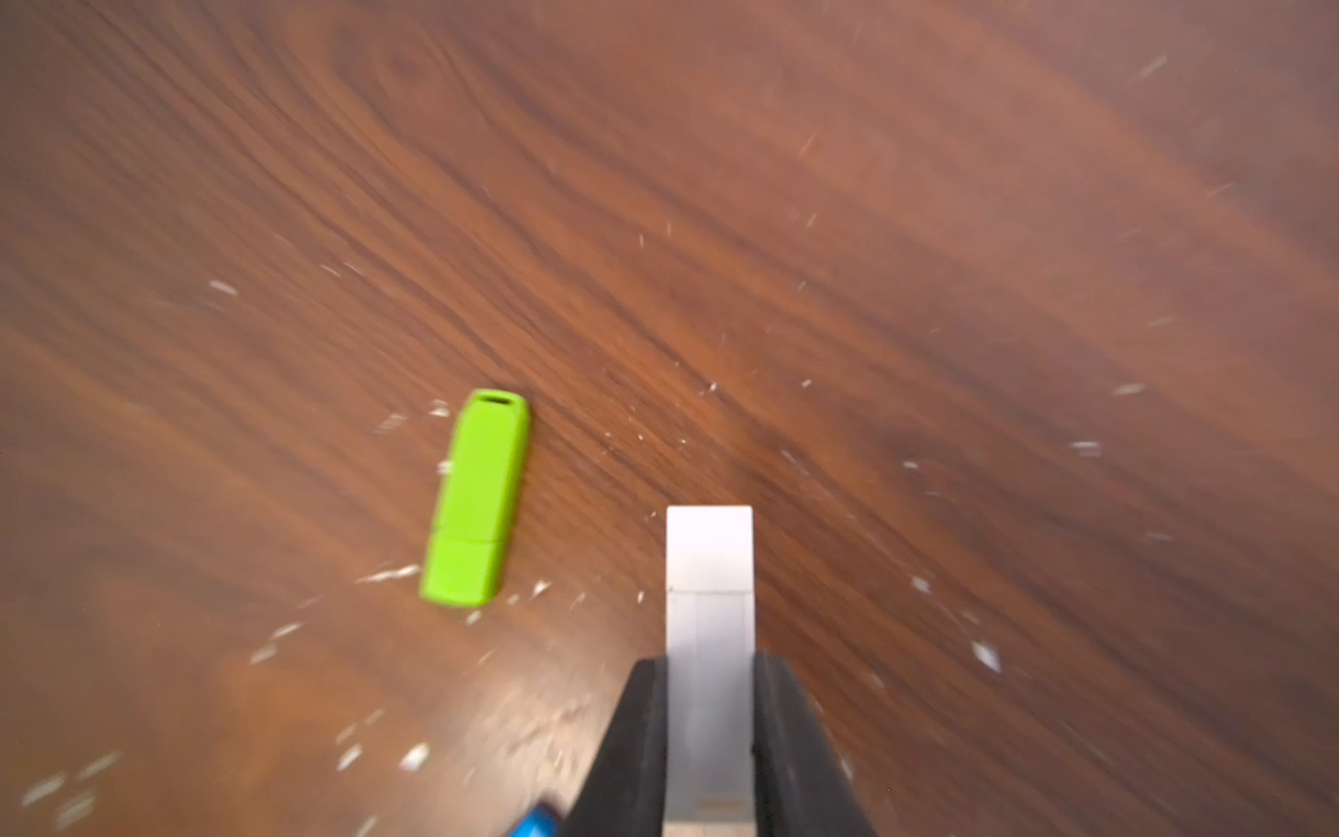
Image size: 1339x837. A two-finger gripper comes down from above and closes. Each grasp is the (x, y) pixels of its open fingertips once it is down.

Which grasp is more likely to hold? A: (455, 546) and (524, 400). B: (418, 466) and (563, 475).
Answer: B

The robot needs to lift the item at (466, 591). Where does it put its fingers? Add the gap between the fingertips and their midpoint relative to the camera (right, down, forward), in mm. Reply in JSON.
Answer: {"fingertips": [[420, 485], [552, 504]], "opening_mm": 41, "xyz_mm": [-63, 21, 142]}

